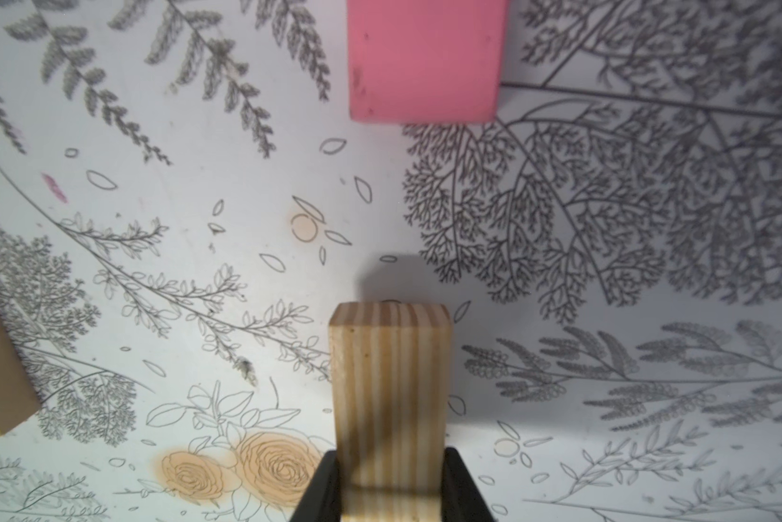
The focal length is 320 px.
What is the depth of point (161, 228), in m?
0.09
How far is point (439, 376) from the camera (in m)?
0.08
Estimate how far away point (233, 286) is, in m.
0.10
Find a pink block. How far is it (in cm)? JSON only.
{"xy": [424, 58], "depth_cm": 6.0}
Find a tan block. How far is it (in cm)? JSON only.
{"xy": [389, 408], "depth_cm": 8.1}
